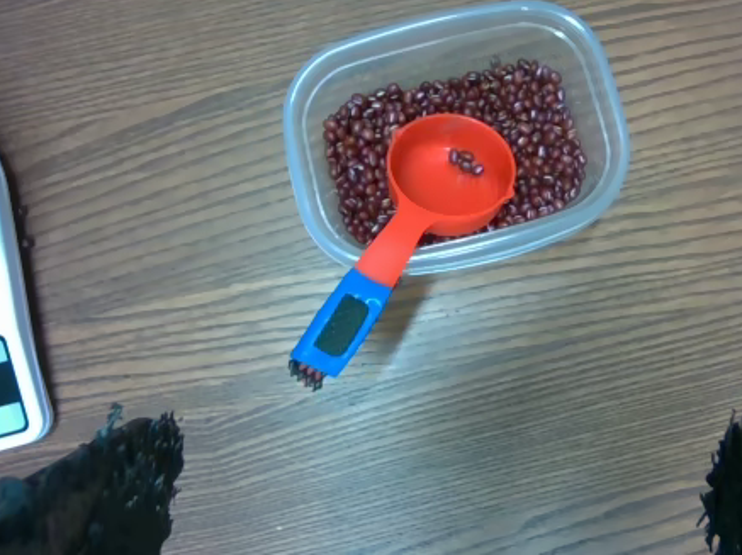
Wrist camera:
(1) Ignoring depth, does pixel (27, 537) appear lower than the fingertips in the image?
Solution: Yes
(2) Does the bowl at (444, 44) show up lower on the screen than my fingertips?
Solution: No
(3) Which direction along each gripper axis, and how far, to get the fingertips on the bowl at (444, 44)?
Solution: 0.006 m to the left, 0.048 m up, 0.224 m forward
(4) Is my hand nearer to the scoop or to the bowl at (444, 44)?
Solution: The scoop
